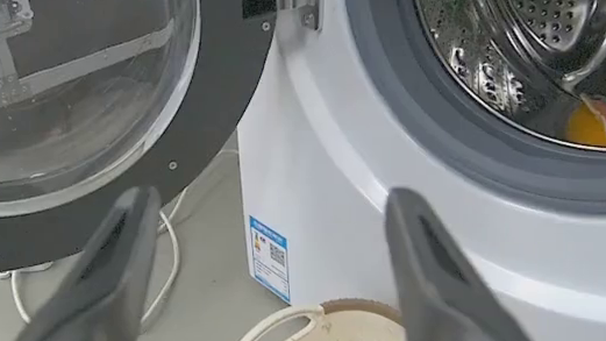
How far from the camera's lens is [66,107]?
39.5 centimetres

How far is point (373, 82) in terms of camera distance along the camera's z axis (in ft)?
1.72

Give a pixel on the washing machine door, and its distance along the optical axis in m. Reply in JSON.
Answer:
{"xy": [234, 49], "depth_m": 0.500}

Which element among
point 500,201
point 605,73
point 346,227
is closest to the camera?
point 500,201

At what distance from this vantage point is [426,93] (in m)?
0.51

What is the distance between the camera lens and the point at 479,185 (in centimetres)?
49.5

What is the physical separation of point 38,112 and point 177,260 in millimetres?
515

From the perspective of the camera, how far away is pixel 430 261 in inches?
3.57

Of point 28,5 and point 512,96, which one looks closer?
point 28,5

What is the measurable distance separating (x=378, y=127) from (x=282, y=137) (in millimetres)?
120

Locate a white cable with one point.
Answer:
(177, 263)

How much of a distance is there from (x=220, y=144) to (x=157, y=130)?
0.398ft

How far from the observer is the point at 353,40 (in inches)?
20.61

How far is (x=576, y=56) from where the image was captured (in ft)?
2.55

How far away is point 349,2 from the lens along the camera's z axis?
0.50 metres

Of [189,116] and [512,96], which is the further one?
[512,96]

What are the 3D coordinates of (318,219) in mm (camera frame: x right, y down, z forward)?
(16, 54, 636)

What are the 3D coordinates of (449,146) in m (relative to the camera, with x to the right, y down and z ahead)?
(0.124, -0.021, 0.499)

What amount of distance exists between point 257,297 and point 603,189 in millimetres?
511
